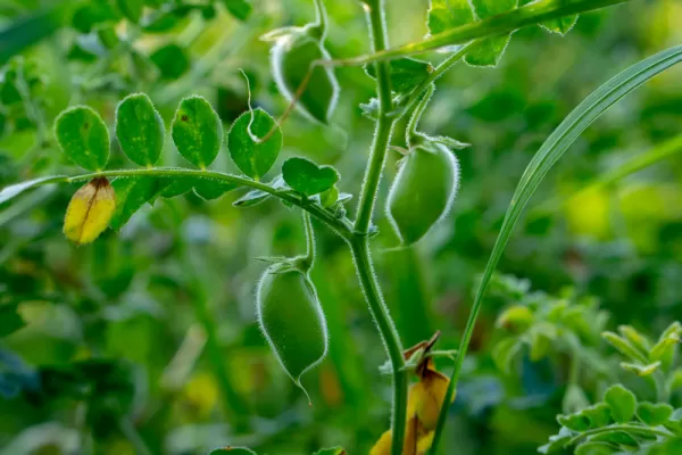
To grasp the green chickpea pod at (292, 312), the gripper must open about 1.1cm.
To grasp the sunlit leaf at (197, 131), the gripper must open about 0.9cm.
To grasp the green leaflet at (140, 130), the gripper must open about 0.9cm.
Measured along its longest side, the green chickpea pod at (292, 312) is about 3.1cm.
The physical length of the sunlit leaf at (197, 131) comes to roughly 1.3cm.
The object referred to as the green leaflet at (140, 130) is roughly 1.3cm long.
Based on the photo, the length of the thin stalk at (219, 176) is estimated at 5.3cm.
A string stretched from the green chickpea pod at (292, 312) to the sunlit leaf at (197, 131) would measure 3.6cm.
